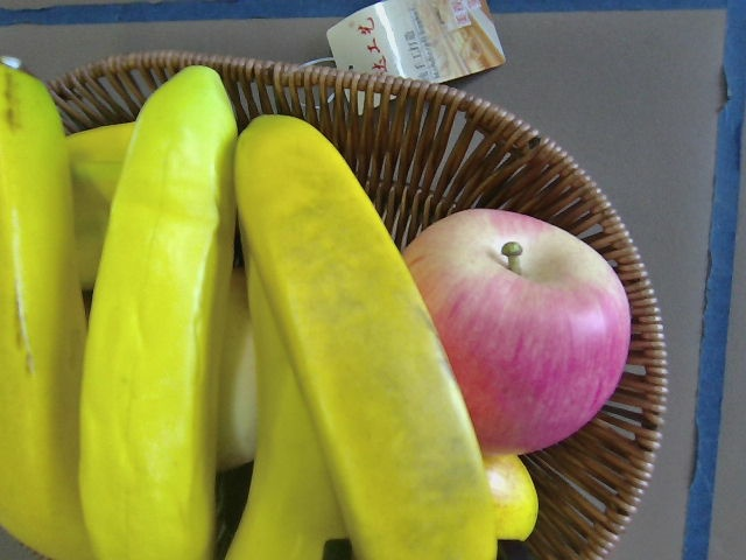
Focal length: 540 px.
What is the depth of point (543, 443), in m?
0.17
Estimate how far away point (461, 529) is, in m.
0.13
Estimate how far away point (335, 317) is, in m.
0.14
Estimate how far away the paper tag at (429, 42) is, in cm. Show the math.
True span ≈ 7.6 cm
Edge pixels: (329, 42), (499, 42)
Span in the image = 499 - 329 = 170 px
Depth = focal length · true span / span in the image = 540 · 7.6 / 170 = 24.1 cm
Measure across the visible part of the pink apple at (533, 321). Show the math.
True span ≈ 7.8 cm
Edge pixels: (488, 209), (577, 429)
Span in the image = √((577 - 488)² + (429 - 209)²) = 237 px
